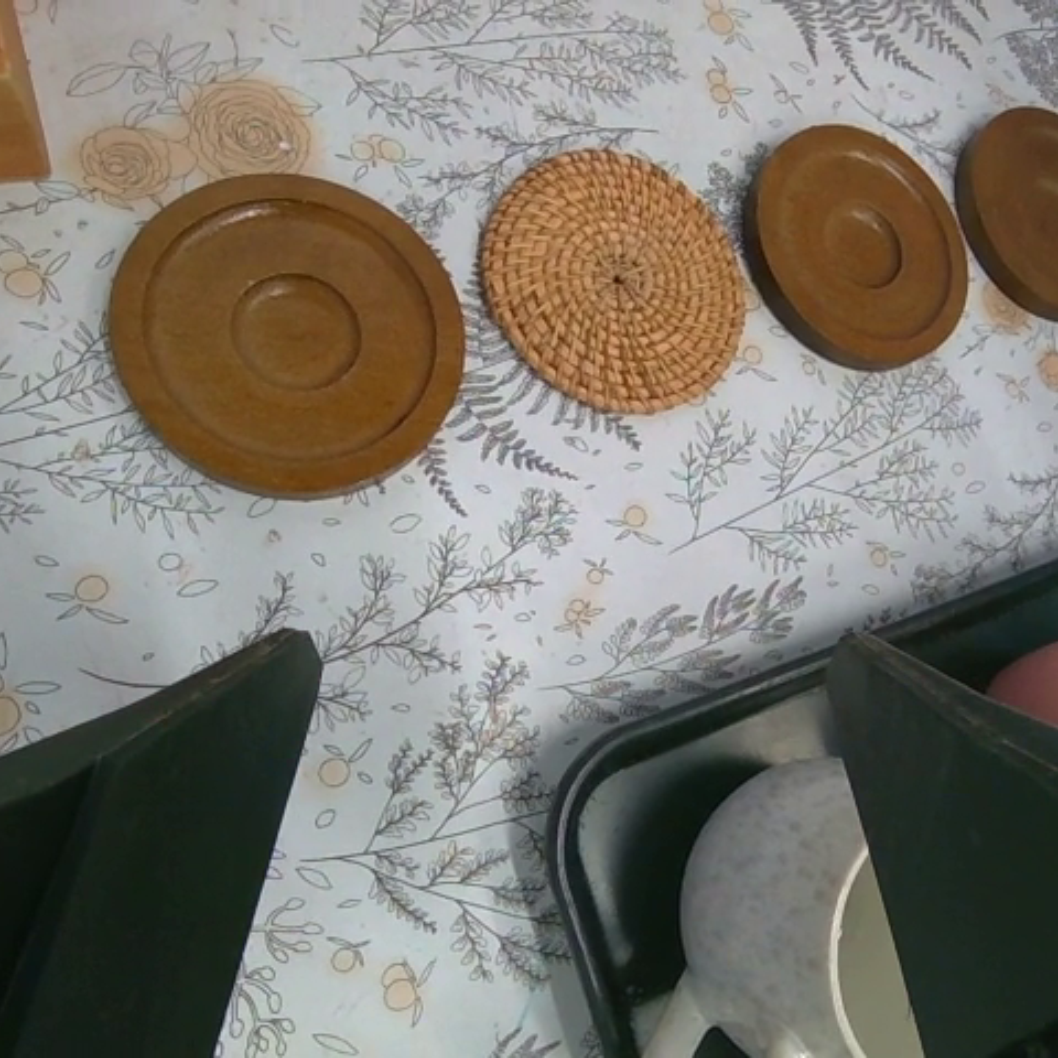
In camera coordinates, the ringed wooden coaster at (289, 320) has a depth of 0.28 m.
The woven straw coaster at (613, 281) is roughly 0.10 m across.
To grasp the ringed wooden coaster at (289, 320), the gripper must open about 0.11 m.
